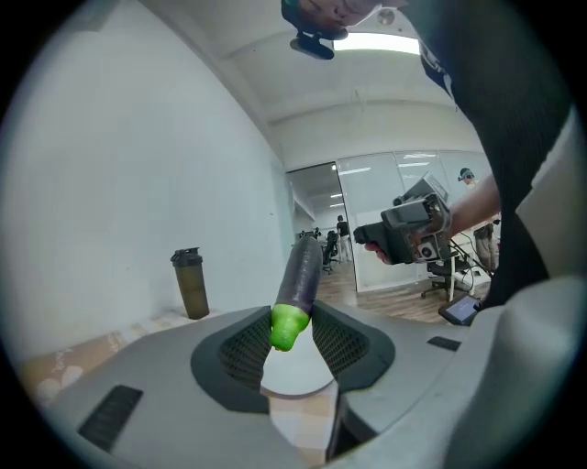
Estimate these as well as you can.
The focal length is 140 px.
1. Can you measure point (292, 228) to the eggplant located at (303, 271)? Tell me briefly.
It comes to 7.2 feet.
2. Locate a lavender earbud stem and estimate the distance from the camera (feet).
I can't see the lavender earbud stem here.
